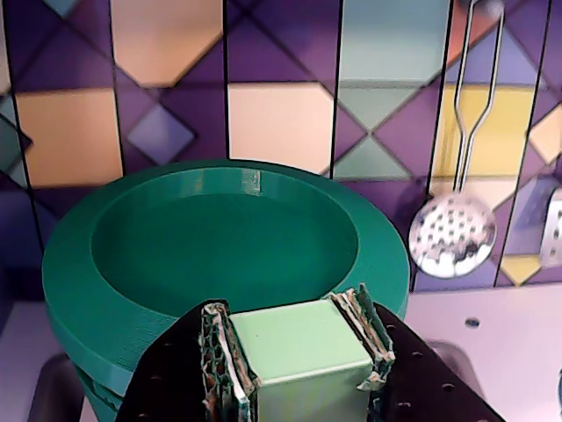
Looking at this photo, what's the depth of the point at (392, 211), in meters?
0.382 m

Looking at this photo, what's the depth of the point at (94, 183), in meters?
0.347 m

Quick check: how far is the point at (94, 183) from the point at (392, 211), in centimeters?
19.1 cm

